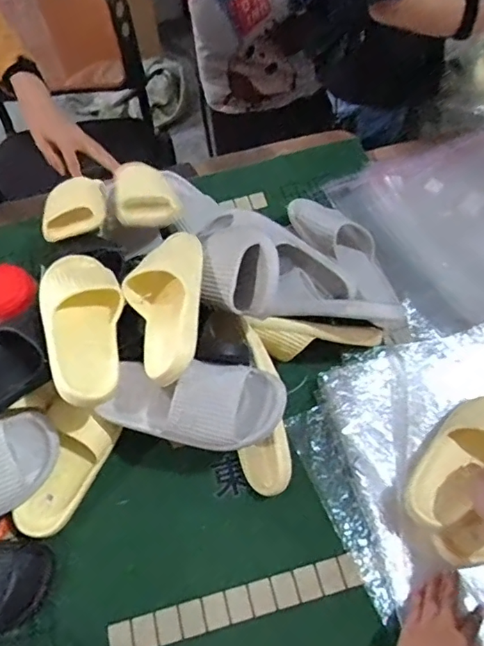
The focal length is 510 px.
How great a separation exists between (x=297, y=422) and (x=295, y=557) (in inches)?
7.10

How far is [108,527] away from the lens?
0.70 metres

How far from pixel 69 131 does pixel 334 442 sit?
62.3 centimetres

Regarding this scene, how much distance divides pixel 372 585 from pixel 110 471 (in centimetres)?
37.9

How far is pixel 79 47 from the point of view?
173.0cm

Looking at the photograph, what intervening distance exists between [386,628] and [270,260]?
46.8 centimetres

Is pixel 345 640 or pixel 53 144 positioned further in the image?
pixel 53 144

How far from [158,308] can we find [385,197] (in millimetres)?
462

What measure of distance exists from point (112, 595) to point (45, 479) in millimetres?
173

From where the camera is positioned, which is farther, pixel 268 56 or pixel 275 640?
pixel 268 56

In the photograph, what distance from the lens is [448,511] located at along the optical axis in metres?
0.61

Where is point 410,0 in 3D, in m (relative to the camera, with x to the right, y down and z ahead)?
(0.253, -0.484, 0.772)

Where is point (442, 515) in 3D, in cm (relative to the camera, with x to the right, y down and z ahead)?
(24.0, 23.0, 61.5)

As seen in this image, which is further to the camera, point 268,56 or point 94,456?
point 268,56

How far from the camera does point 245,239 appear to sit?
2.154 feet

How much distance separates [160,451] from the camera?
29.17 inches

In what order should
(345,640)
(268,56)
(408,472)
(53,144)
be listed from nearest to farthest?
1. (345,640)
2. (408,472)
3. (53,144)
4. (268,56)

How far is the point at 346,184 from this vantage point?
0.91 m

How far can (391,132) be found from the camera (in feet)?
3.36

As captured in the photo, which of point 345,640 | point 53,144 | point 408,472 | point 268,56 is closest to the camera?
point 345,640

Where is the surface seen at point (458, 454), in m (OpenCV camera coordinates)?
(0.286, 0.174, 0.679)

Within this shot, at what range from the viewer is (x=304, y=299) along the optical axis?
70.8cm

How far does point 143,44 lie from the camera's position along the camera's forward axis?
1760mm
